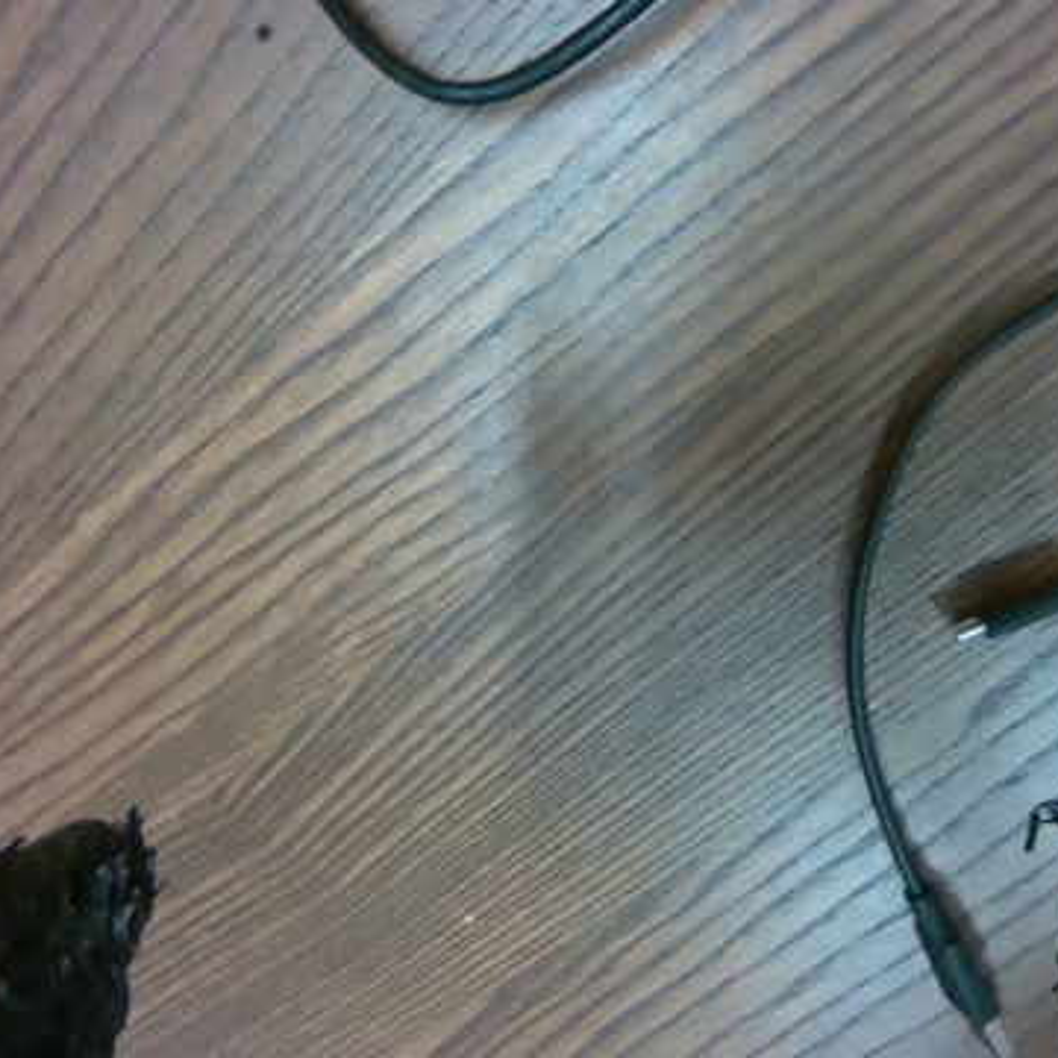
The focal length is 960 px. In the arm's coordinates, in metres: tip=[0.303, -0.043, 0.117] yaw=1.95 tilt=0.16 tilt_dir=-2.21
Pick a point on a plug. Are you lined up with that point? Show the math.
Plug: pixel (953, 956)
Where the gripper would land: (670, 521)
Offset right in the picture ~ 0.070 m
Offset up in the picture ~ -0.103 m
Picture right, in the arm's axes = (cos(yaw), sin(yaw)) = (cos(1.95), sin(1.95)) = (-0.370, 0.929)
Picture up, in the arm's axes = (-sin(yaw), cos(yaw)) = (-0.929, -0.370)
Move = offset right * picture right + offset up * picture up = 0.070 * (-0.370, 0.929) + (-0.103) * (-0.929, -0.370) = (0.070, 0.103) m
Goal = tip + move = (0.303, -0.043) + (0.070, 0.103) = (0.373, 0.060) m
Length of the move = sqrt(0.070**2 + 0.103**2) = 0.125 m
Lined up (within 0.02 m)? 0.125 >= 0.02, so no
